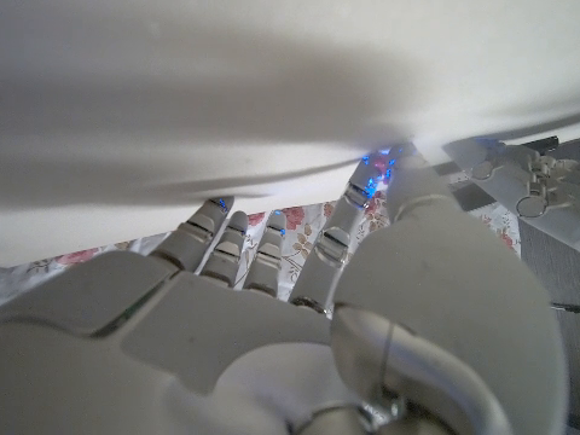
Does pixel [367, 186] lie farther from the camera than pixel [262, 337]? Answer: yes
How far away does pixel [289, 255] sit from the point where this was shot? Answer: 577 millimetres
the camera and pixel [270, 331] less than 100 millimetres apart? Answer: yes
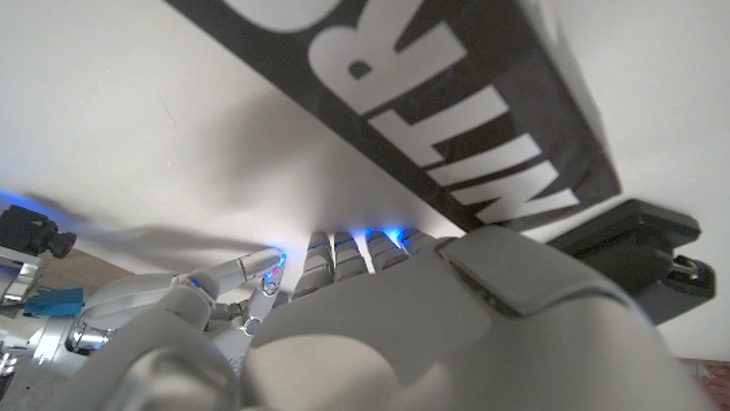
How far away does pixel [274, 124] sit from the point where this was shot? Answer: 140 millimetres
the camera and pixel [159, 96] less than 60 millimetres apart? Answer: no
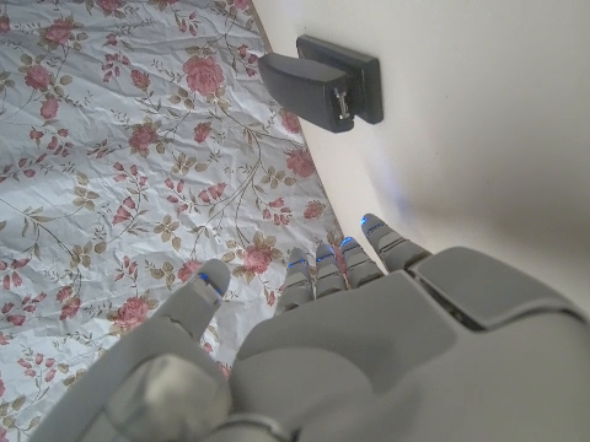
How far away does pixel [547, 231] sit from the point where this was shot? Answer: 97 millimetres
the camera and pixel [51, 232] less than 900 millimetres apart? Answer: yes
